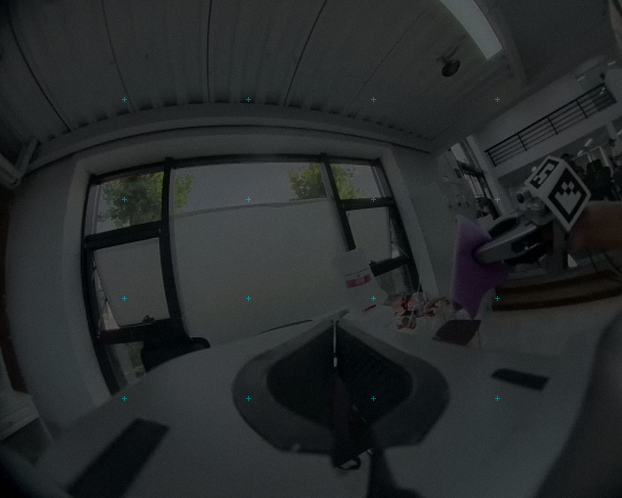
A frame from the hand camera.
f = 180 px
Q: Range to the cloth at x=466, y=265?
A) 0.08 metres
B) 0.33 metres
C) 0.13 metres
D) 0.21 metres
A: D
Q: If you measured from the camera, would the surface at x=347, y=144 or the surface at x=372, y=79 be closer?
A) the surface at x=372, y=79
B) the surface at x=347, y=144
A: A
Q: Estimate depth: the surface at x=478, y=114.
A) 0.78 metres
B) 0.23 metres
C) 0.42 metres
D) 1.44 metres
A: D
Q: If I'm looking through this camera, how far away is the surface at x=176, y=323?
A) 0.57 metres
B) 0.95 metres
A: B
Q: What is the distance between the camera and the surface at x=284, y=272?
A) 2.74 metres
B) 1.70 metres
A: B
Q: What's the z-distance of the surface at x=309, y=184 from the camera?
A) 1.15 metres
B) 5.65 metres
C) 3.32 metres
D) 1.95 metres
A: D
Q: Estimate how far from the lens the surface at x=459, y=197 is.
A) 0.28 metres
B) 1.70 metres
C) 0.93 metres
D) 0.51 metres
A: B
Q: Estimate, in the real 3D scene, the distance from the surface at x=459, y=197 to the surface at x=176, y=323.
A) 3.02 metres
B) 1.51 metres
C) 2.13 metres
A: A
